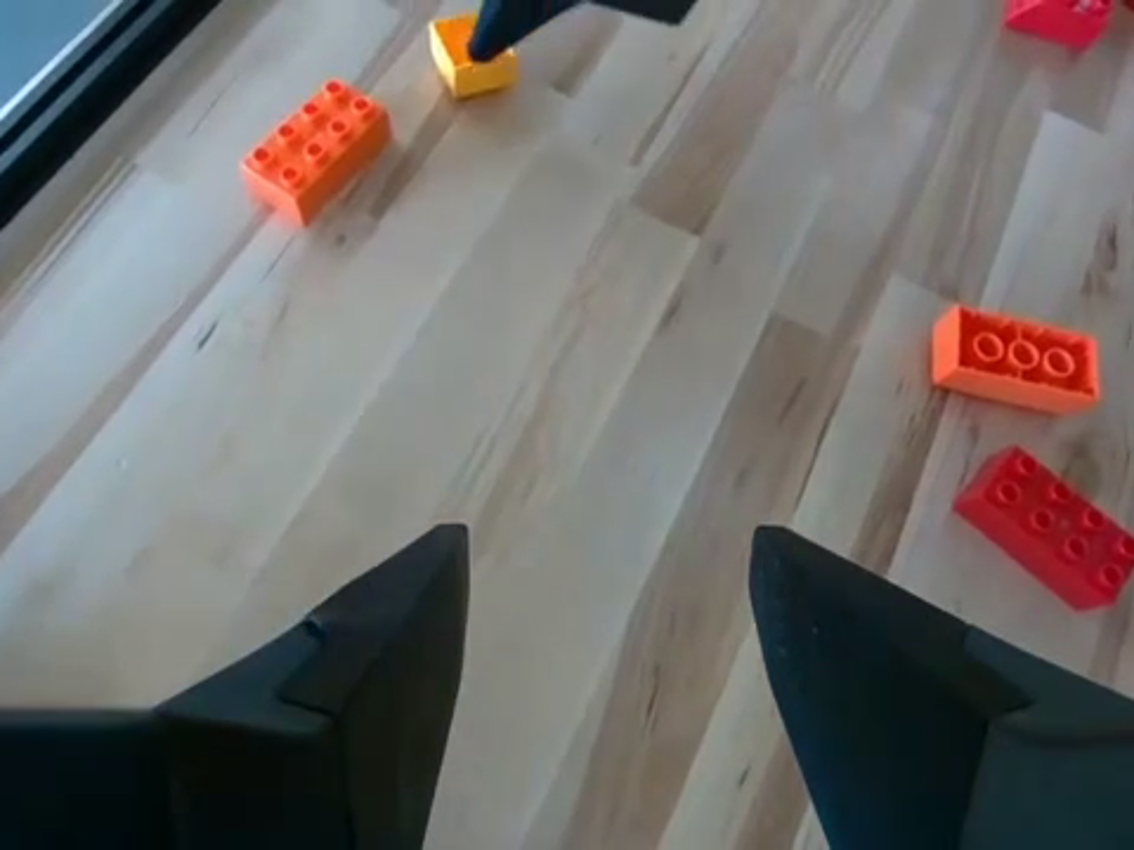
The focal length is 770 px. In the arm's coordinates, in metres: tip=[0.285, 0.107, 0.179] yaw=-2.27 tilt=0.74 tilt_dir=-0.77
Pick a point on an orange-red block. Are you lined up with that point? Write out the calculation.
Orange-red block: at (1017, 362)
Going straight down, the gripper lands at: (546, 676)
Error right in the image ≈ 0.200 m
Error up in the image ≈ 0.129 m
Image right, in the arm's axes = (cos(yaw), sin(yaw)) = (cos(-2.27), sin(-2.27)) = (-0.644, -0.765)
Image up, in the arm's axes = (-sin(yaw), cos(yaw)) = (0.765, -0.644)
Move = error right × image right + error up × image up = 0.200 × (-0.644, -0.765) + 0.129 × (0.765, -0.644) = (-0.030, -0.236) m
New position = tip + move = (0.285, 0.107) + (-0.030, -0.236) = (0.255, -0.129) m
Distance to move = √((-0.030)² + (-0.236)²) = 0.238 m
Lined up (within 0.02 m)? 0.238 ≥ 0.02, so no
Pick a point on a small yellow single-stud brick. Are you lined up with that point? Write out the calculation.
Small yellow single-stud brick: at (487, 79)
Going straight down, the gripper lands at: (546, 676)
Error right in the image ≈ -0.031 m
Error up in the image ≈ 0.278 m
Image right, in the arm's axes = (cos(yaw), sin(yaw)) = (cos(-2.27), sin(-2.27)) = (-0.644, -0.765)
Image up, in the arm's axes = (-sin(yaw), cos(yaw)) = (0.765, -0.644)
Move = error right × image right + error up × image up = -0.031 × (-0.644, -0.765) + 0.278 × (0.765, -0.644) = (0.233, -0.155) m
New position = tip + move = (0.285, 0.107) + (0.233, -0.155) = (0.518, -0.048) m
Distance to move = √(0.233² + (-0.155)²) = 0.280 m
Lined up (within 0.02 m)? 0.280 ≥ 0.02, so no
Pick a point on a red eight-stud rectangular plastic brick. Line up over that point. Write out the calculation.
Red eight-stud rectangular plastic brick: at (1054, 532)
Going straight down, the gripper lands at: (546, 676)
Error right in the image ≈ 0.203 m
Error up in the image ≈ 0.056 m
Image right, in the arm's axes = (cos(yaw), sin(yaw)) = (cos(-2.27), sin(-2.27)) = (-0.644, -0.765)
Image up, in the arm's axes = (-sin(yaw), cos(yaw)) = (0.765, -0.644)
Move = error right × image right + error up × image up = 0.203 × (-0.644, -0.765) + 0.056 × (0.765, -0.644) = (-0.088, -0.191) m
New position = tip + move = (0.285, 0.107) + (-0.088, -0.191) = (0.197, -0.084) m
Distance to move = √((-0.088)² + (-0.191)²) = 0.210 m
Lined up to begin with (within 0.02 m)? 0.210 ≥ 0.02, so no
